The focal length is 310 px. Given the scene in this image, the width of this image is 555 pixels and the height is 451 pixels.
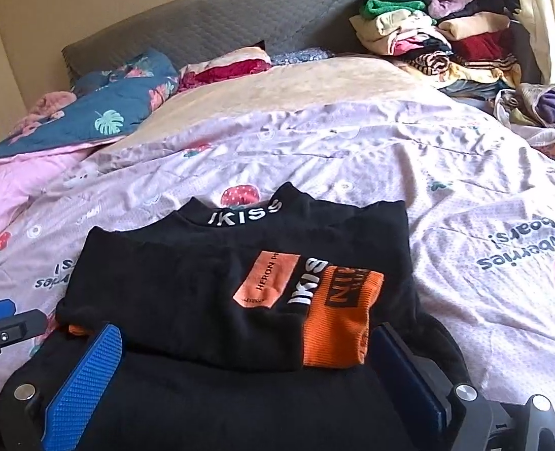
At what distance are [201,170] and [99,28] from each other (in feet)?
6.924

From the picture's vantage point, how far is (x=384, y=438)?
0.148 metres

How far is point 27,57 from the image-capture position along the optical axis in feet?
5.601

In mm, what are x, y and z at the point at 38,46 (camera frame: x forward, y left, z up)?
(1671, 1895, 1521)

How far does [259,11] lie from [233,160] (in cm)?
159.9

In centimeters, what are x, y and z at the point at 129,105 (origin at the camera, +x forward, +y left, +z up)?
(102.3, 54.8, 46.5)

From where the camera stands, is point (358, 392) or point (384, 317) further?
point (384, 317)

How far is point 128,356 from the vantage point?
23.2 cm

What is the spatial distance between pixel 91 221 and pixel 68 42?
89.70 inches

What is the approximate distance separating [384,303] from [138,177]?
1.654ft

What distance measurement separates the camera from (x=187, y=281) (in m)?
0.293

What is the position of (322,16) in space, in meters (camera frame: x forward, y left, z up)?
(1.599, -0.309, 1.283)

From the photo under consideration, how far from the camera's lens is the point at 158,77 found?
1.285m

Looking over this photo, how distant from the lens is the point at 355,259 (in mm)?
286

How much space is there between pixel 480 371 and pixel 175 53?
6.958 feet

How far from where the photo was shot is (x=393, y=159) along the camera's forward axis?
457mm

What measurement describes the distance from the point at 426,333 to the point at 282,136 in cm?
48.1

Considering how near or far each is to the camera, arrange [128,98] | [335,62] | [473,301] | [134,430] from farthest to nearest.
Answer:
[335,62]
[128,98]
[473,301]
[134,430]

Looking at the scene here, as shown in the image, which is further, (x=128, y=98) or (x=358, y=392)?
(x=128, y=98)

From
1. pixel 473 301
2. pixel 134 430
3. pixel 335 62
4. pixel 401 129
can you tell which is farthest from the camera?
pixel 335 62

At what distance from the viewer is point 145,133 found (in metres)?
0.949

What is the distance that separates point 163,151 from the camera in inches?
24.84

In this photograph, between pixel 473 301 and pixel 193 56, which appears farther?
pixel 193 56
